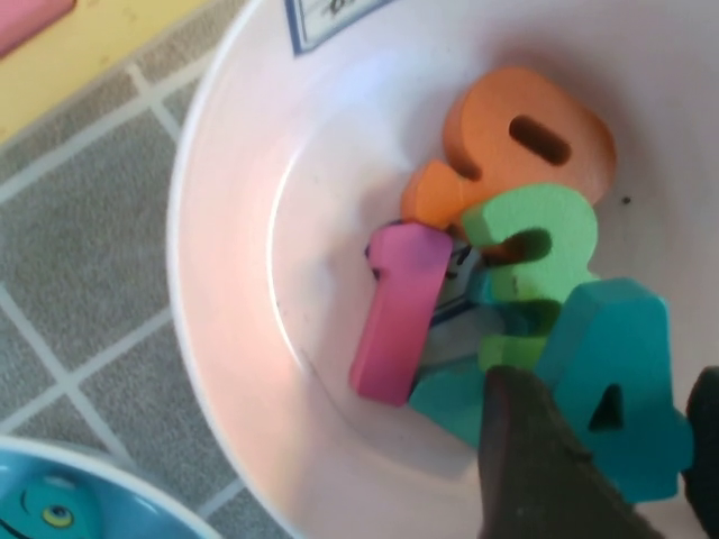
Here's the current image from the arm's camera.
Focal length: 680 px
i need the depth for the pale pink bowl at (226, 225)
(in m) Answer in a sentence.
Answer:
Along the camera's viewing axis, the pale pink bowl at (226, 225) is 0.127 m out.
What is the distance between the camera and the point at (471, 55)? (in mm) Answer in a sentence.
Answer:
In camera coordinates, the point at (471, 55) has a depth of 139 mm.
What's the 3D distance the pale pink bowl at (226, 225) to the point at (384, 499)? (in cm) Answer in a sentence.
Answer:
The Euclidean distance from the pale pink bowl at (226, 225) to the point at (384, 499) measures 6.0 cm.
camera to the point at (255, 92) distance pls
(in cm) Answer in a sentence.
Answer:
Measured from the camera, the point at (255, 92) is 12.0 cm away.
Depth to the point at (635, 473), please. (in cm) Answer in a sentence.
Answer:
In this image, the depth of the point at (635, 473) is roughly 11.2 cm.
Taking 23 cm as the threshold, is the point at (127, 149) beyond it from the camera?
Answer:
no
